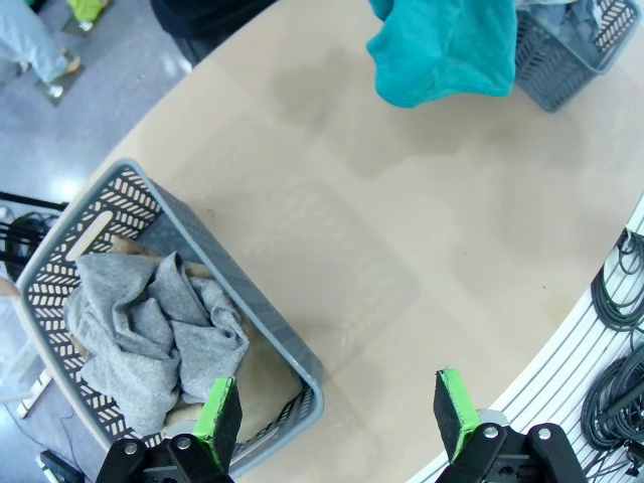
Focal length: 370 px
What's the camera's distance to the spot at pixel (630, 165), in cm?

Close to 38.4 centimeters.

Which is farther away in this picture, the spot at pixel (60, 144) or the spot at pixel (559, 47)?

The spot at pixel (60, 144) is the farther one.

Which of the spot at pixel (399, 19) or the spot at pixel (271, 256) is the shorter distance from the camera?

The spot at pixel (399, 19) is closest.

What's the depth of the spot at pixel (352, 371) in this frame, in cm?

Depth: 39.4 centimeters.

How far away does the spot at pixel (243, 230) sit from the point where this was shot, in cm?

About 42.6 centimeters.

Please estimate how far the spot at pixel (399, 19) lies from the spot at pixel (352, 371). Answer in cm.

34.7 centimeters or so.

